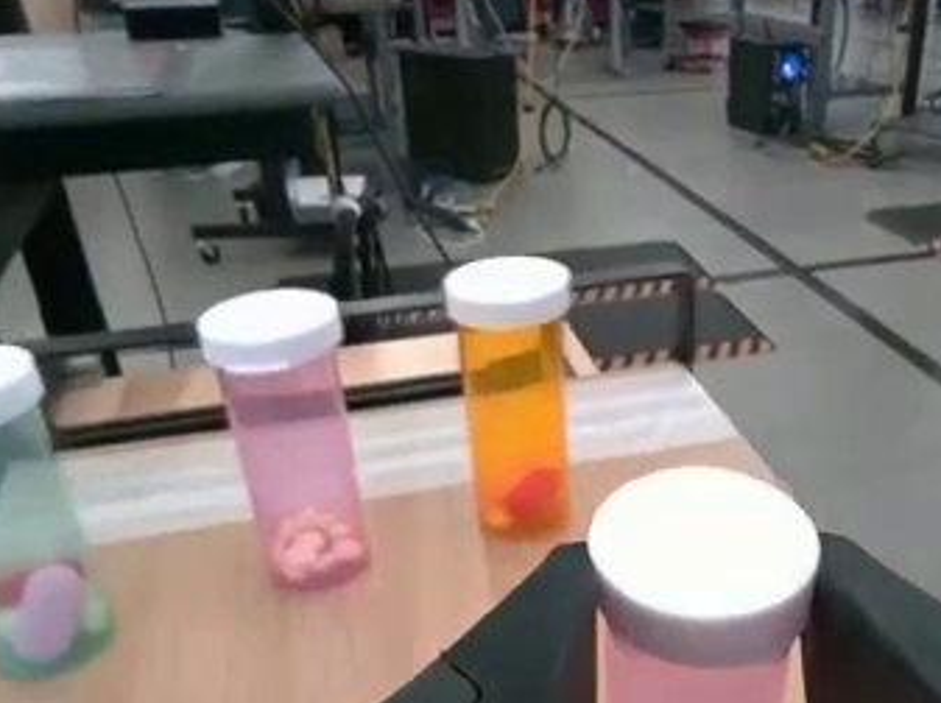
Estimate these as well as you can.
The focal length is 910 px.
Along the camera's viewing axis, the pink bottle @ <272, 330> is 6.8 inches out.
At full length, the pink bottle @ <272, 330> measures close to 2.6 inches.
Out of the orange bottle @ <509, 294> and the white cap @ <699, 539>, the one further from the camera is the orange bottle.
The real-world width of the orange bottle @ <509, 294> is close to 0.9 inches.
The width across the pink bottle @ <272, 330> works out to 0.9 inches.
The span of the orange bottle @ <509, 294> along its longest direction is 2.5 inches.
